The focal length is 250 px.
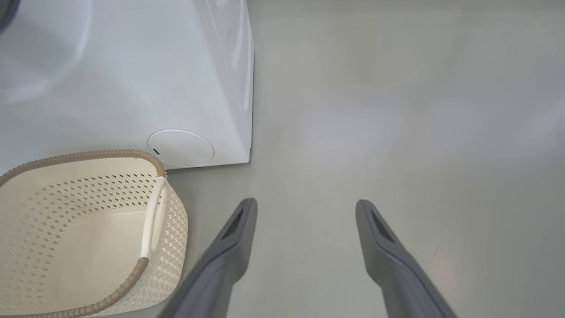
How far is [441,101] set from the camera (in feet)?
1.662

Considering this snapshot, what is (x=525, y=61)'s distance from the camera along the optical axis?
0.554 meters

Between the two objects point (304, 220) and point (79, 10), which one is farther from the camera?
point (304, 220)

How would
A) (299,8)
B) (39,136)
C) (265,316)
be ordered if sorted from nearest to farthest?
(265,316) → (39,136) → (299,8)

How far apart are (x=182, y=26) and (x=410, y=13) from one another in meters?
0.717

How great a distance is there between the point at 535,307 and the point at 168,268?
485 millimetres

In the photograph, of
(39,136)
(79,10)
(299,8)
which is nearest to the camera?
(79,10)

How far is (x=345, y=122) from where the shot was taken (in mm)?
501

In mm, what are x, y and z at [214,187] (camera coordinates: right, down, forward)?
(-119, 50, 449)

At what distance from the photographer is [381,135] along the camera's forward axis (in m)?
0.474

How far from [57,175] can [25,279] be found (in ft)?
0.519

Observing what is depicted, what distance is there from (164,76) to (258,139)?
0.224 metres

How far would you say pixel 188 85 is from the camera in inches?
12.29

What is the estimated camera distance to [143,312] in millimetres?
352

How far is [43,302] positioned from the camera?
1.195 ft

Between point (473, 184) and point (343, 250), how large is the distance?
0.832 ft

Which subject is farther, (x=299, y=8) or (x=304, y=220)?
(x=299, y=8)

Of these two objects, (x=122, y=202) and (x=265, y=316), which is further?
(x=122, y=202)

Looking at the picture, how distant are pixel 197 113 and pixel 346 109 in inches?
12.08

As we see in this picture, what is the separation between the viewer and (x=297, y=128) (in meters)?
0.504

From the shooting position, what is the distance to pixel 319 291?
0.336 meters

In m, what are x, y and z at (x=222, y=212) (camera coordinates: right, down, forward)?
(-0.100, 0.089, 0.422)

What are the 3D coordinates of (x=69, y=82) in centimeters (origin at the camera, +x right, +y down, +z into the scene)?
(-25.1, -9.1, 30.2)
